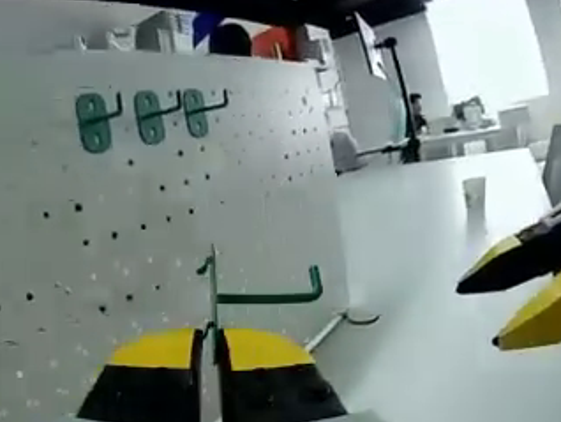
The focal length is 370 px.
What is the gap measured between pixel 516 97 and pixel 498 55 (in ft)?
2.146

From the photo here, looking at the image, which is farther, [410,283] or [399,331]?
[410,283]

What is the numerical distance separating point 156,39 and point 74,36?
26.85 inches

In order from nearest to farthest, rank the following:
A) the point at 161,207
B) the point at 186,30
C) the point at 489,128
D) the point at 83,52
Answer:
1. the point at 83,52
2. the point at 161,207
3. the point at 186,30
4. the point at 489,128

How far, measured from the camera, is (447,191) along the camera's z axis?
1204 millimetres

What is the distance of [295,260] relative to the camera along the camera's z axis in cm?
44.7

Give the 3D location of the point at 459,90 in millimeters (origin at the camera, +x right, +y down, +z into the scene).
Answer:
(2716, -1609, 4868)

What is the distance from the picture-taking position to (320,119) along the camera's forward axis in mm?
506

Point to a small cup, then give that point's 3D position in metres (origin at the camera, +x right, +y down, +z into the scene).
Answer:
[477,195], at (0.516, -0.021, 0.878)

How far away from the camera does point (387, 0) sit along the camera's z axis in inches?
189.29

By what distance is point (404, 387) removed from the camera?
36.1 cm

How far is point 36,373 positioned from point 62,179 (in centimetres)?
14.1

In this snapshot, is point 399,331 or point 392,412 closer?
point 392,412

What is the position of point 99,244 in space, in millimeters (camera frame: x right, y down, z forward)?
(-127, 27, 245)

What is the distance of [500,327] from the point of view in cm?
41.0

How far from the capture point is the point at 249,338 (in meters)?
0.103

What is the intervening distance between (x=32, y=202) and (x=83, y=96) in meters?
0.085

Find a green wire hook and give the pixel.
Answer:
(261, 299)

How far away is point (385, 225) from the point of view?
3.238 feet
